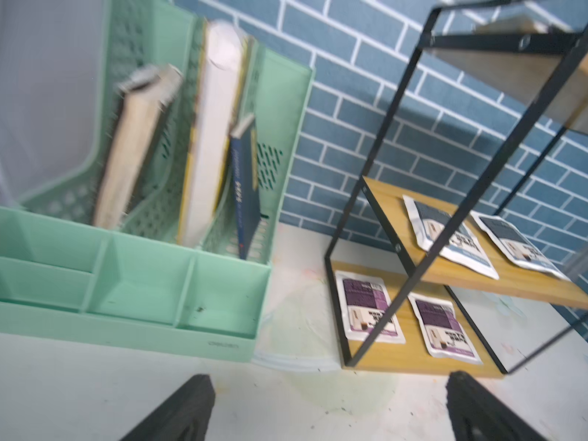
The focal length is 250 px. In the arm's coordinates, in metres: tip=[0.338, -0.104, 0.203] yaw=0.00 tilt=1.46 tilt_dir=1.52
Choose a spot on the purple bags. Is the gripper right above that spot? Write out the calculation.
Purple bags: pixel (365, 306)
Going straight down, the gripper lands: below the image
Offset right in the image ≈ 0.132 m
Offset up in the image ≈ 0.221 m
Image right, in the arm's axes = (cos(yaw), sin(yaw)) = (cos(0.00), sin(0.00)) = (1.000, 0.000)
Image up, in the arm's axes = (-sin(yaw), cos(yaw)) = (0.000, 1.000)
Move = offset right × image right + offset up × image up = 0.132 × (1.000, 0.000) + 0.221 × (0.000, 1.000) = (0.132, 0.221) m
Target = tip + move = (0.338, -0.104) + (0.132, 0.221) = (0.470, 0.117) m
Distance to move = √(0.132² + 0.221²) = 0.257 m
Lined up (within 0.02 m)? 0.257 ≥ 0.02, so no
